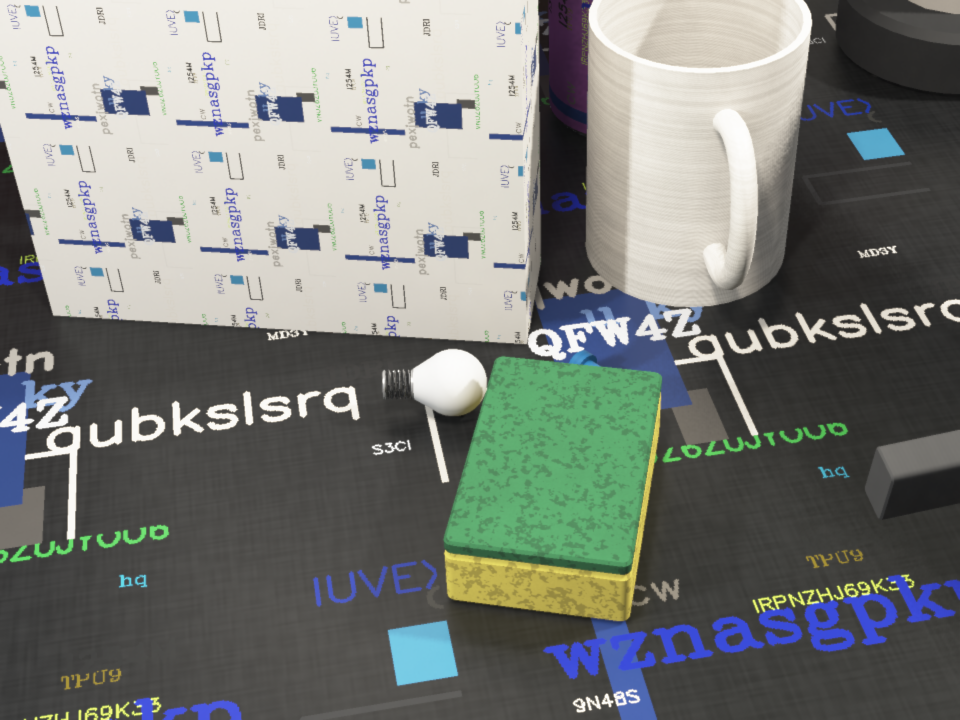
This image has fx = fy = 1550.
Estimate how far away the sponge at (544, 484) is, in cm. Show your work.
True size ≈ 6.5 cm
Edges: (463, 472), (647, 499)
Size in the image = √((647 - 463)² + (499 - 472)²) = 186 px
Distance = focal length · true size / size in the image = 1550 · 6.5 / 186 = 54.2 cm
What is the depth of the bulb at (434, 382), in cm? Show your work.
True size ≈ 4.0 cm
Edges: (382, 382), (486, 382)
Size in the image = 486 - 382 = 104 px
Distance = focal length · true size / size in the image = 1550 · 4.0 / 104 = 59.6 cm
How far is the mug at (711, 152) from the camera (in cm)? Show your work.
True size ≈ 8.4 cm
Edges: (587, 151), (795, 154)
Size in the image = √((795 - 587)² + (154 - 151)²) = 208 px
Distance = focal length · true size / size in the image = 1550 · 8.4 / 208 = 62.6 cm
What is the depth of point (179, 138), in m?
0.594
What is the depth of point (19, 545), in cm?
56.4
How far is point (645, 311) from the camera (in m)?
0.653
